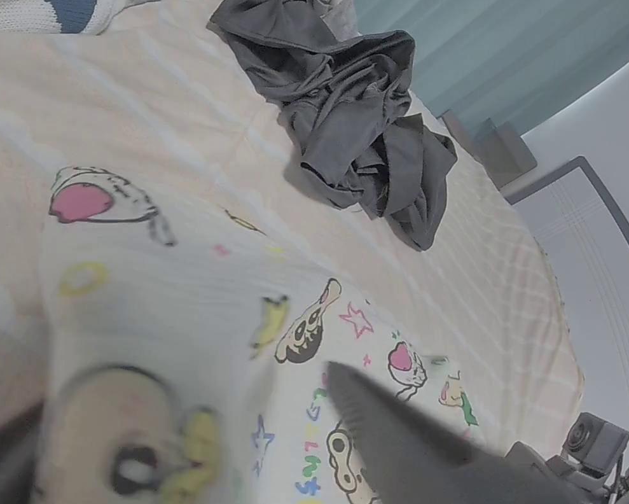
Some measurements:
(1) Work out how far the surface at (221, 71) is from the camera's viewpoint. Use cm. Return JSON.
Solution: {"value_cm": 28.0}
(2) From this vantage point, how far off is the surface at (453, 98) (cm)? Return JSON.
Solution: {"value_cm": 152.6}
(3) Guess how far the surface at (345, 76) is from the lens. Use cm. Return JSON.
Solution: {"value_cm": 32.5}
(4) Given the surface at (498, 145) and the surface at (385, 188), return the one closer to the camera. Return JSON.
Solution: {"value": "surface at (385, 188)"}
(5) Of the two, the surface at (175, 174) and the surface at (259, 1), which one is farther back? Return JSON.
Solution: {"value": "surface at (259, 1)"}
